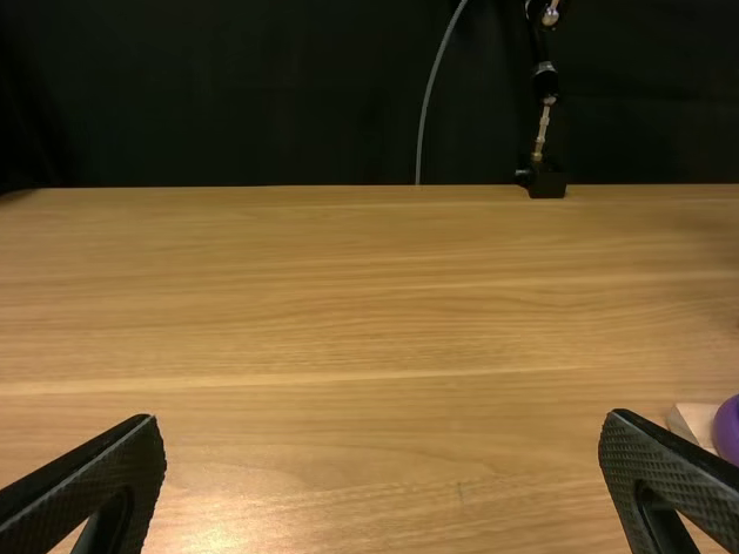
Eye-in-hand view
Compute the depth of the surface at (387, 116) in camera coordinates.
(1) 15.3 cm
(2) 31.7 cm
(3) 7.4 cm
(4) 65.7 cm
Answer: 4
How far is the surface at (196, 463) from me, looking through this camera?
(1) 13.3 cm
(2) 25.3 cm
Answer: 2
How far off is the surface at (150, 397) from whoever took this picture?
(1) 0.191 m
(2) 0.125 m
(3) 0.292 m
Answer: 3
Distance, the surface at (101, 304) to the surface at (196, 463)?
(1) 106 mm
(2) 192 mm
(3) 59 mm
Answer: 2
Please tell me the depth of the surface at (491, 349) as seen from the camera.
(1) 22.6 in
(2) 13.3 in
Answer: 2
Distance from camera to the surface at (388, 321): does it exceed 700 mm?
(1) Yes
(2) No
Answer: 2
